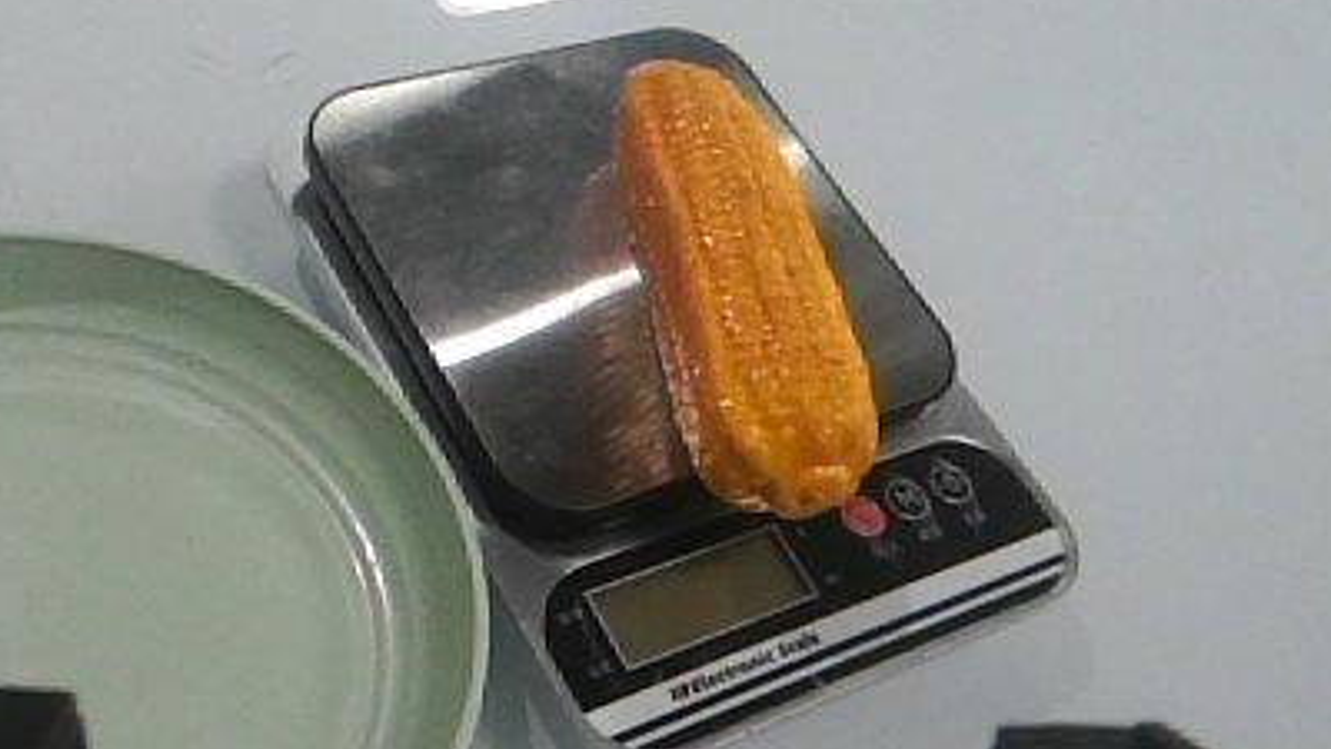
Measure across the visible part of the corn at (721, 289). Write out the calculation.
Physical size ≈ 4.2 cm
Edges: (654, 306), (828, 263)
Size in pixels = √((828 - 654)² + (306 - 263)²) = 179 px
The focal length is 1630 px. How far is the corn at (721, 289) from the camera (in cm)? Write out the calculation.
Depth = focal length × physical size / size in pixels = 1630 × 4.2 / 179 = 38.2 cm
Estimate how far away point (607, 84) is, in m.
0.457
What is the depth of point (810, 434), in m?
0.355
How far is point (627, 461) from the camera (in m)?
0.382
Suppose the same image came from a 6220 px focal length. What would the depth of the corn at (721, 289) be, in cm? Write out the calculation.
Depth = focal length × physical size / size in pixels = 6220 × 4.2 / 179 = 145.9 cm
